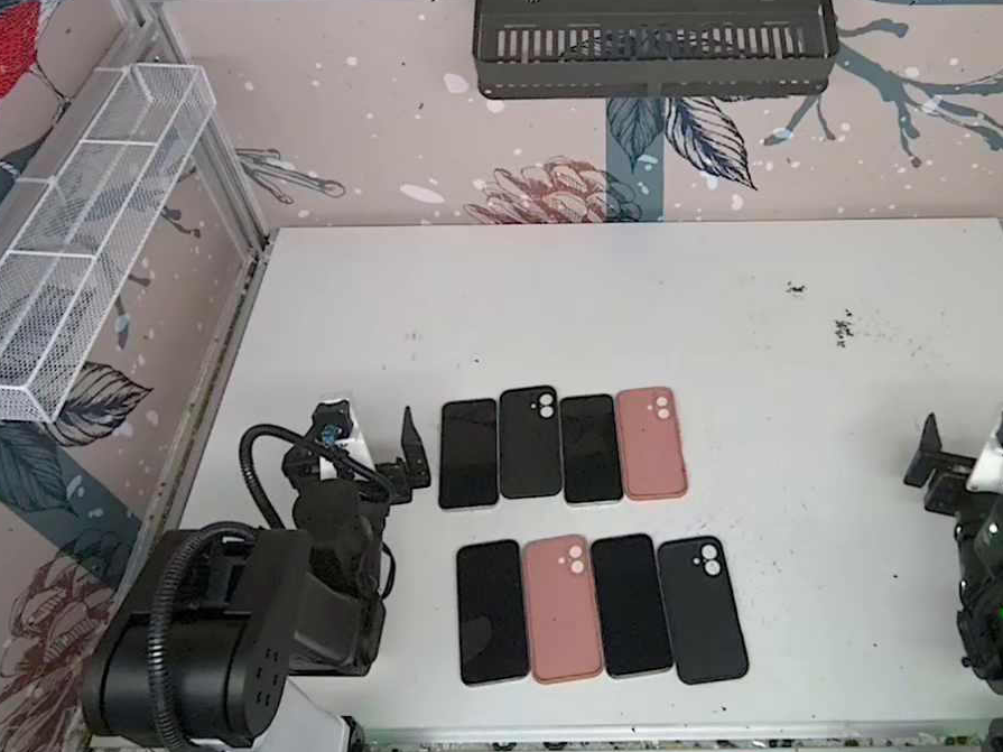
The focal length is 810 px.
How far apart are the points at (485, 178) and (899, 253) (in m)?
0.64
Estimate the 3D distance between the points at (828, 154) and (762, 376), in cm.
35.9
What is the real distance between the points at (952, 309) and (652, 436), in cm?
48.1
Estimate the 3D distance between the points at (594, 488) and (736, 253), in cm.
46.1
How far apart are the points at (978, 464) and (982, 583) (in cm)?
11.6
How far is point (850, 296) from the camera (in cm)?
117.2
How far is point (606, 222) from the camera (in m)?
1.30
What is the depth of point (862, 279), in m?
1.20
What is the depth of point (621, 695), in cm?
82.9
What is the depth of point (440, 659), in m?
0.84
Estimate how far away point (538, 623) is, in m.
0.86
